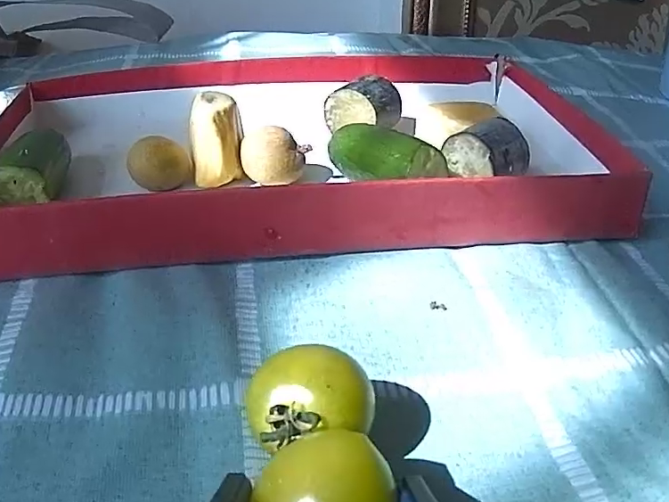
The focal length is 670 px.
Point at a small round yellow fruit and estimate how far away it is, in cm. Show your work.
Pixel: (157, 161)
Edge pixels: (126, 163), (191, 163)
Apparent size = 191 − 126 = 65 px
Physical size ≈ 3.1 cm
Depth = focal length × physical size / apparent size = 670 × 3.1 / 65 = 32.0 cm
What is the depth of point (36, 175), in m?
0.27
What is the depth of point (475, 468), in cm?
18.4
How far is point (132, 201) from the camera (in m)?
0.24
